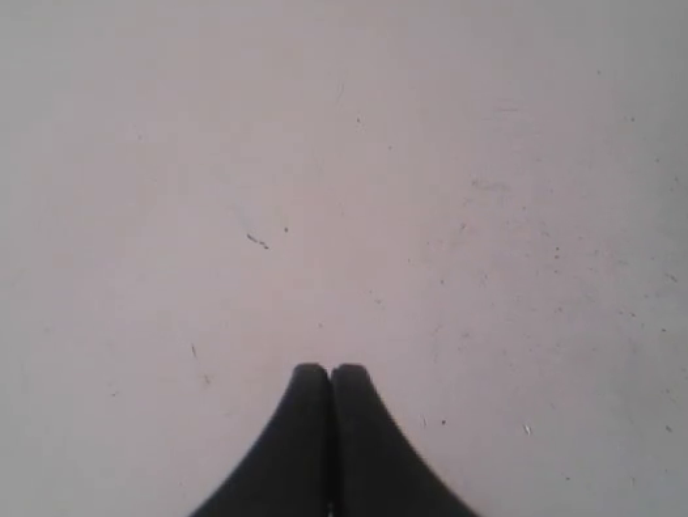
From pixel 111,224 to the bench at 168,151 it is 2.5 in.
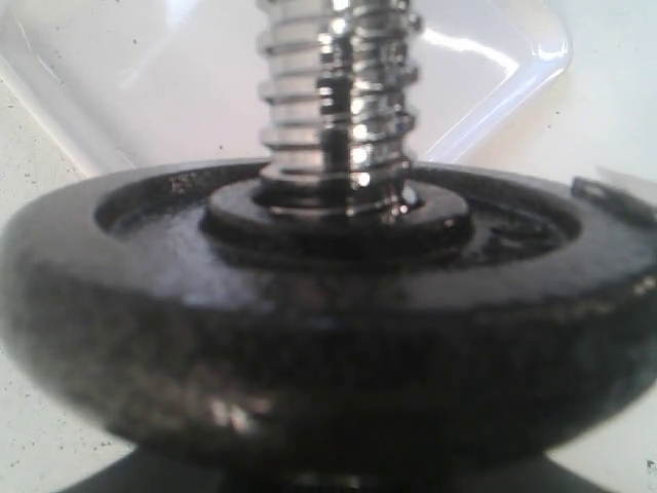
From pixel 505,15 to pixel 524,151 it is 3.6 in.
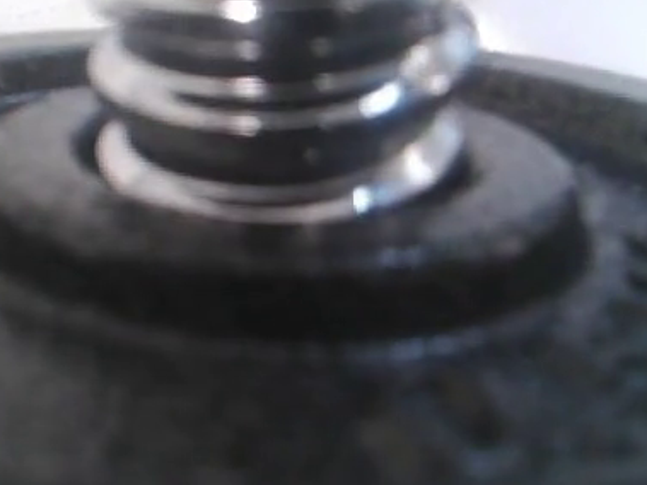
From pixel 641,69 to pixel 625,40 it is 0.5 in.
